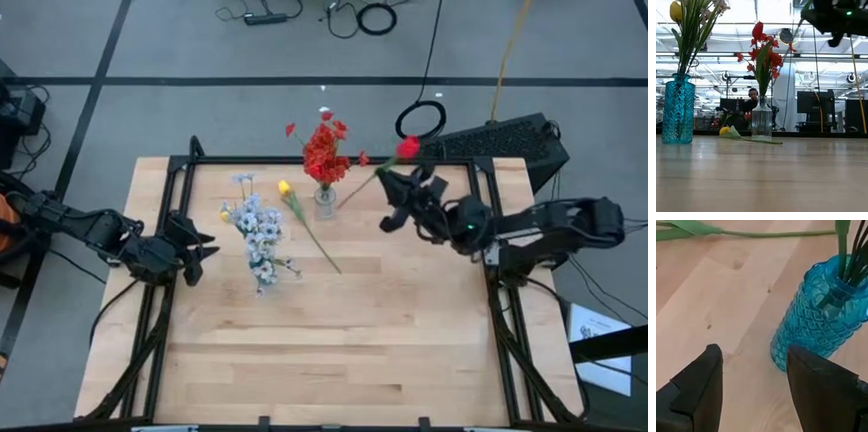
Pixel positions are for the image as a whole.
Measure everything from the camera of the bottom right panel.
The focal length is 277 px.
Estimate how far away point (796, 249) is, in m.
0.367
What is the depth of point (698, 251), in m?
0.353
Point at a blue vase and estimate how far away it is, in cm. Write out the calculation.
Position in the image: (825, 323)
Opposite edges: (790, 302), (853, 333)
Apparent size = sqrt((853 - 790)^2 + (333 - 302)^2) = 70 px
True size: about 5.1 cm
Distance = focal length * true size / apparent size = 277 * 5.1 / 70 = 20.2 cm
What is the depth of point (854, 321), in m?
0.189
